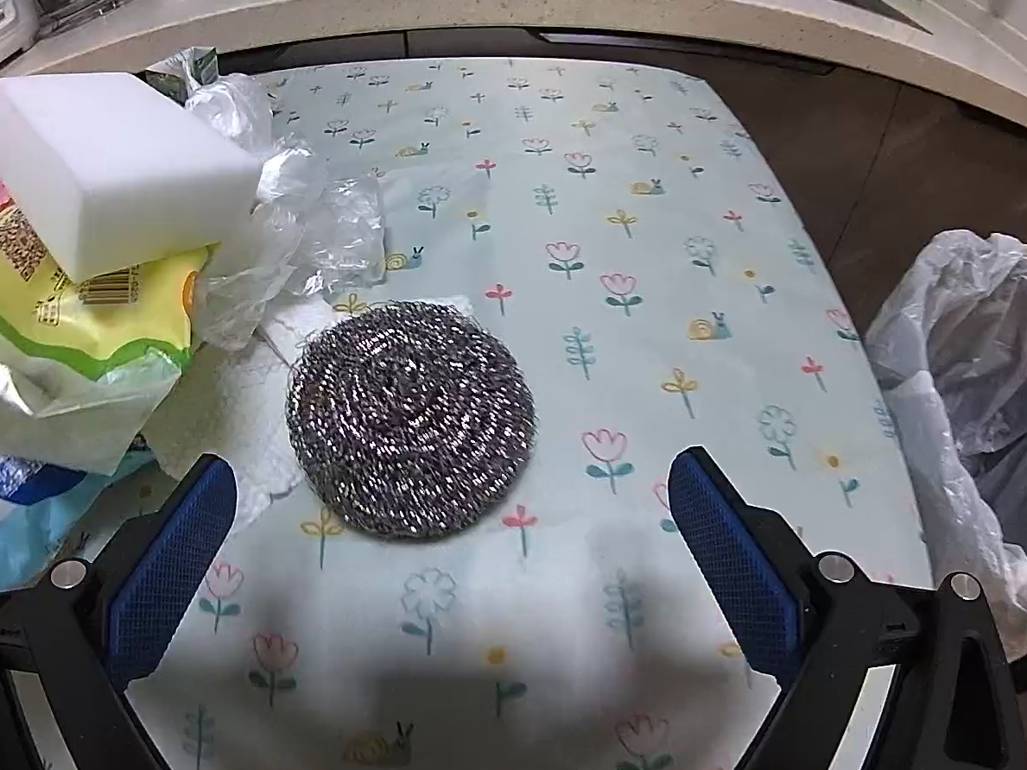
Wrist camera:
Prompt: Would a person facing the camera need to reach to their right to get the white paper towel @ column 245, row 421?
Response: Yes

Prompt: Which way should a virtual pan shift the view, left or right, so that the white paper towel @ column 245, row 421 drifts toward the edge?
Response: Right

